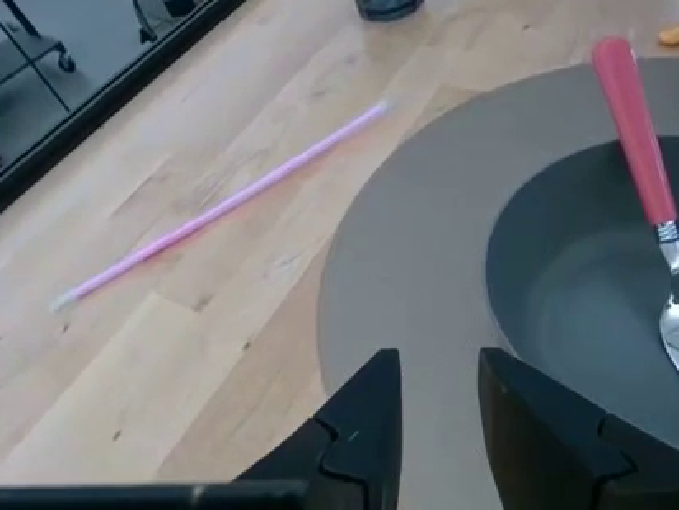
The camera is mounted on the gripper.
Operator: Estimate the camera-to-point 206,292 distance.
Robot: Around 35 centimetres.
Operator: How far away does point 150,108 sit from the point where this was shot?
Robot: I'd say 53 centimetres.
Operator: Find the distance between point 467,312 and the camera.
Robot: Point 467,312 sits about 29 centimetres away.
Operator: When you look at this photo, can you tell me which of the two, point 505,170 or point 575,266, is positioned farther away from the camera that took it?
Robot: It's point 505,170.
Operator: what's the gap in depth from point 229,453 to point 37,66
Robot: By about 263 centimetres.
